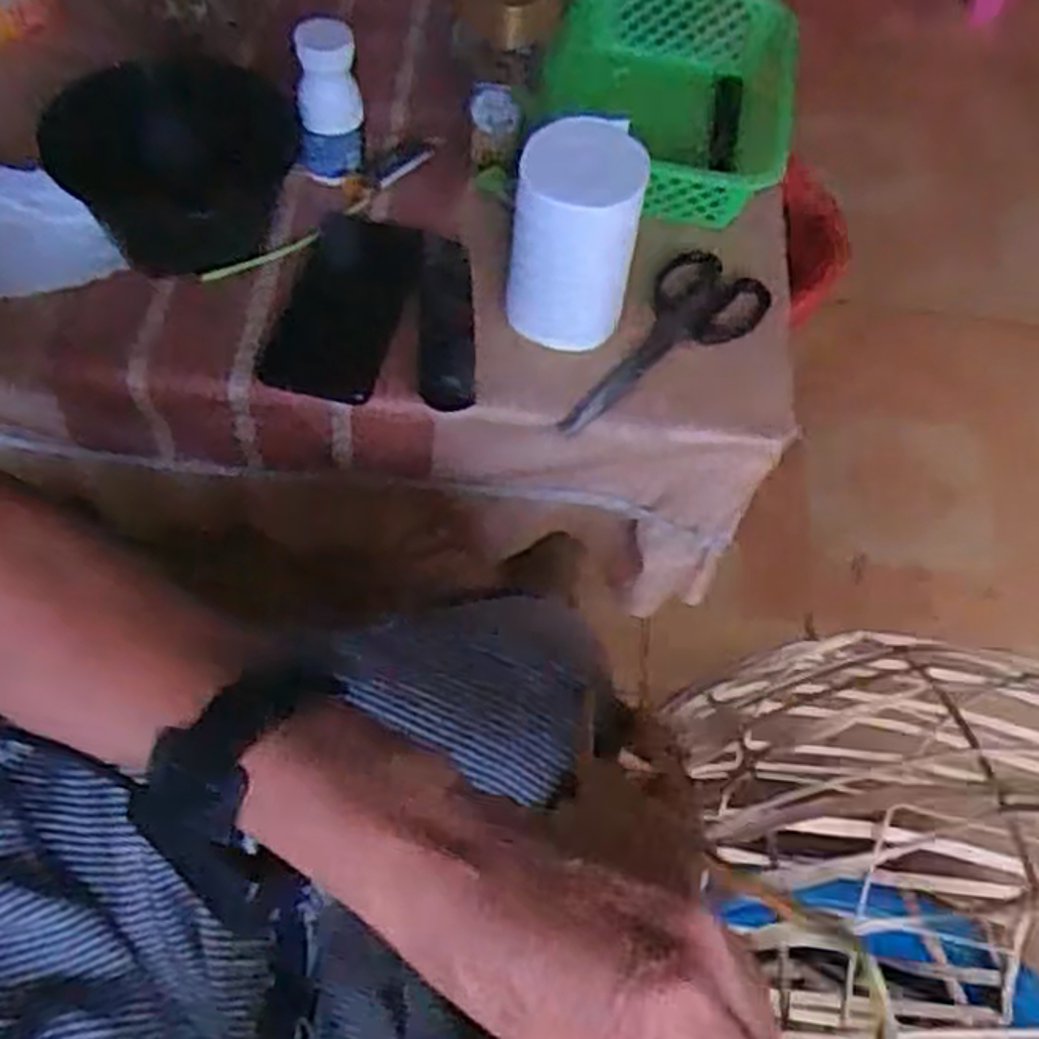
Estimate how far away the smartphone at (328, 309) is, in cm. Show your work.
Edges: (376, 220), (306, 395)
Physical size across the view ≈ 13.2 cm
Size in pixels = √((376 − 306)² + (395 − 220)²) = 188 px
Focal length ≈ 1060 px
Distance from the camera = focal length × physical size / size in pixels = 1060 × 13.2 / 188 = 74.4 cm
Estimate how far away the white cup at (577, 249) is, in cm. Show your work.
Edges: (593, 116), (556, 351)
Physical size across the view ≈ 15.7 cm
Size in pixels = √((593 − 556)² + (351 − 116)²) = 238 px
Distance from the camera = focal length × physical size / size in pixels = 1060 × 15.7 / 238 = 69.9 cm
